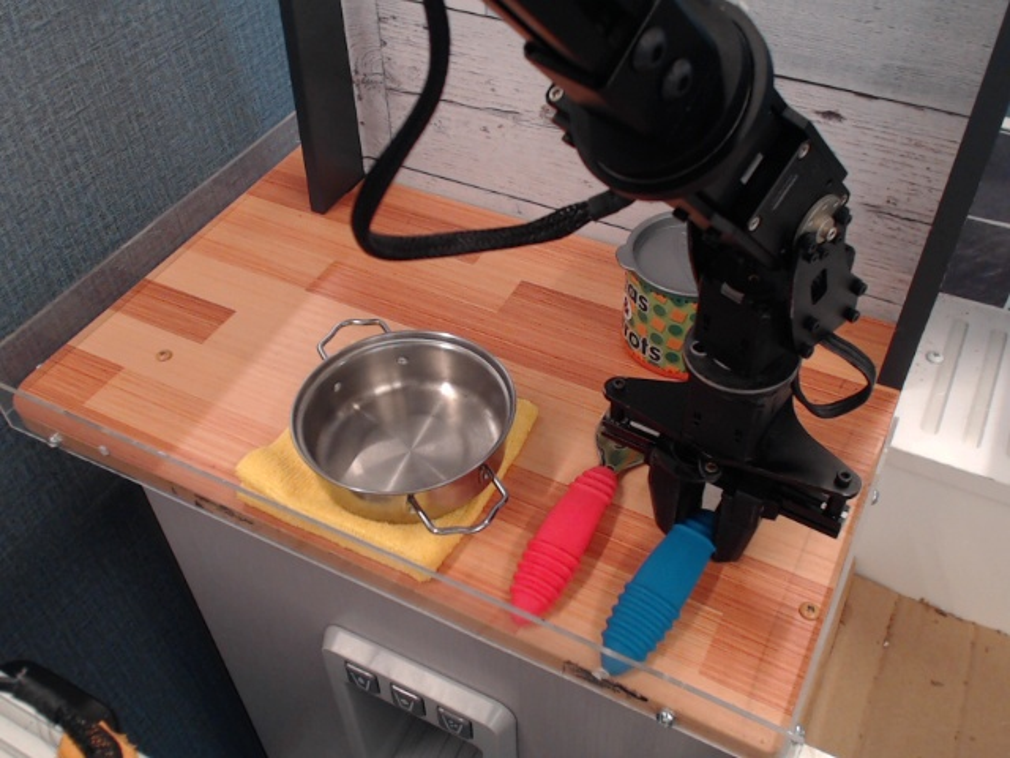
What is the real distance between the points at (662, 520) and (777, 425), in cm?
6.7
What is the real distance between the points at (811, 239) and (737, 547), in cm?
15.5
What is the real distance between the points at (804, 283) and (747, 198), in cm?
4.3
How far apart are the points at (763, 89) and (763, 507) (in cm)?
19.0
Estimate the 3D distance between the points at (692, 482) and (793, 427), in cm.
5.2
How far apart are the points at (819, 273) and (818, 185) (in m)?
0.03
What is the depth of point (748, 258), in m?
0.28
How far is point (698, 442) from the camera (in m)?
0.36
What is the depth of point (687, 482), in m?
0.38
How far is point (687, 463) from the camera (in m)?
0.38
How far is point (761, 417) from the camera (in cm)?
34.0
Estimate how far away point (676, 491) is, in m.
0.38
